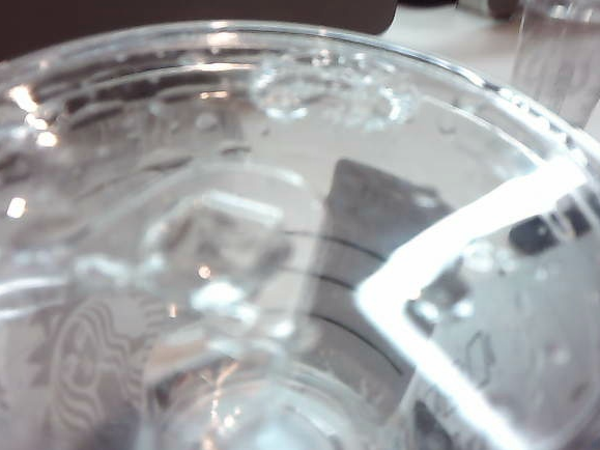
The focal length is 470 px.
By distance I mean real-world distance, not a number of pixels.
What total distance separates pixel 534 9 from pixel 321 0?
0.317 m

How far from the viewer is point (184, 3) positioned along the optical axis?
52.5 centimetres

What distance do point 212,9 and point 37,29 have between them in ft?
0.595

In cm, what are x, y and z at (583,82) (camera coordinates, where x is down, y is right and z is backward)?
(-11.5, 22.8, -37.3)

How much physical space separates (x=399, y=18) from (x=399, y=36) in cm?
11.6

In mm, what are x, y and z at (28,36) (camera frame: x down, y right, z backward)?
(-179, -259, -464)

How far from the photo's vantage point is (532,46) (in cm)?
38.0

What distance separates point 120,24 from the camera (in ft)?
1.652

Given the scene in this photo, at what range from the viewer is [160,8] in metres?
0.514

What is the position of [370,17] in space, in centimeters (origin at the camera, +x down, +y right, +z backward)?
(-29.4, 10.0, -67.0)

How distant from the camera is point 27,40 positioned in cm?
46.5

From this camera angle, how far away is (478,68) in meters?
0.650

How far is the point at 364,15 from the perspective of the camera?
663 mm

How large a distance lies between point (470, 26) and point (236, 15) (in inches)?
18.08

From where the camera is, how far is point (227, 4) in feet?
1.805

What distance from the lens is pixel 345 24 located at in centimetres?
65.4
